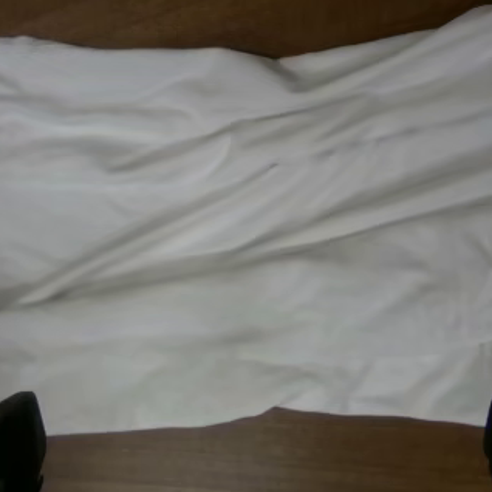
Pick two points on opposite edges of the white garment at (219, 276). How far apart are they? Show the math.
Real size ≈ 22.9 cm
Edges: (206, 49), (228, 420)
Size in the image = √((228 − 206)² + (420 − 49)²) = 372 px
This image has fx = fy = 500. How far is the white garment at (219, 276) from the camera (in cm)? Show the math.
Distance = focal length × real size ÷ size in the image = 500 × 22.9 ÷ 372 = 30.8 cm
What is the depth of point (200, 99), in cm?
30.6
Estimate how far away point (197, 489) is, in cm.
32.7
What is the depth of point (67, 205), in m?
0.345
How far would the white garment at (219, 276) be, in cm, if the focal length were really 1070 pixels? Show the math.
Distance = focal length × real size ÷ size in the image = 1070 × 22.9 ÷ 372 = 65.9 cm
